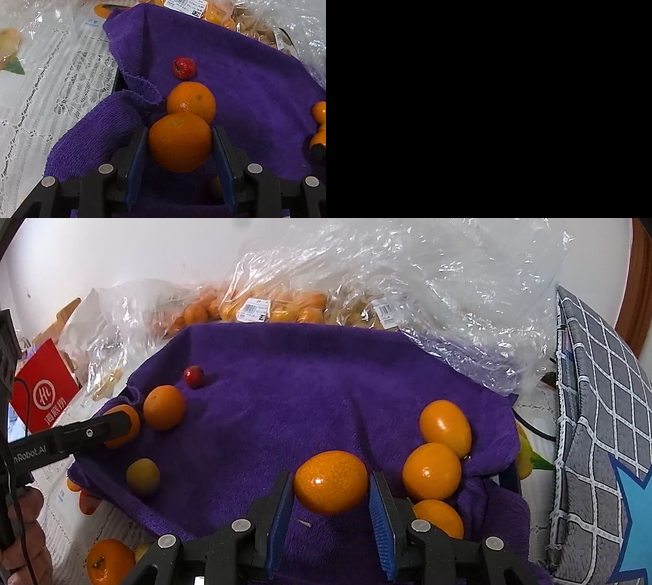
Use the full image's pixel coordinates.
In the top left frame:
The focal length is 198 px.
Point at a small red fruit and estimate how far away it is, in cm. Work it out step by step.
Location: (183, 67)
Opposite edges: (172, 68), (196, 68)
Apparent size = 196 - 172 = 24 px
Actual size: about 2.4 cm
Distance from the camera = focal length * actual size / apparent size = 198 * 2.4 / 24 = 19.8 cm
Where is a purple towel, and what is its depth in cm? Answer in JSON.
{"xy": [247, 76], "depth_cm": 25.1}
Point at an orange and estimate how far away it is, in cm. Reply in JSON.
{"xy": [179, 140], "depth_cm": 10.4}
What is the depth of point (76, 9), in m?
0.207
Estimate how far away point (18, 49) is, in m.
0.151
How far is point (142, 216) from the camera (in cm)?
8.3
